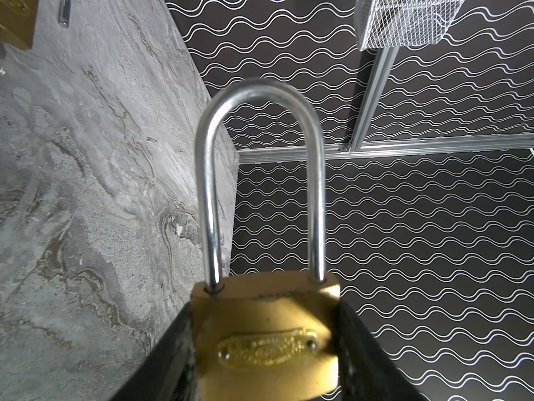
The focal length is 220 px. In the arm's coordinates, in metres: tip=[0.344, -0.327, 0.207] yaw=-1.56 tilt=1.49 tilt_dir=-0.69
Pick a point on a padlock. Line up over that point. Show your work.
Padlock: at (267, 323)
Spot straight below the gripper: (268, 317)
Offset right in the image ≈ -0.010 m
Offset up in the image ≈ -0.001 m
Image right, in the arm's axes = (cos(yaw), sin(yaw)) = (cos(-1.56), sin(-1.56)) = (0.011, -1.000)
Image up, in the arm's axes = (-sin(yaw), cos(yaw)) = (1.000, 0.011)
Move = offset right × image right + offset up × image up = -0.010 × (0.011, -1.000) + (-0.001) × (1.000, 0.011) = (-0.001, 0.010) m
New position = tip + move = (0.344, -0.327) + (-0.001, 0.010) = (0.343, -0.317) m
Distance to move = √((-0.001)² + 0.010²) = 0.010 m
Lined up already (within 0.02 m)? 0.010 < 0.02, so yes
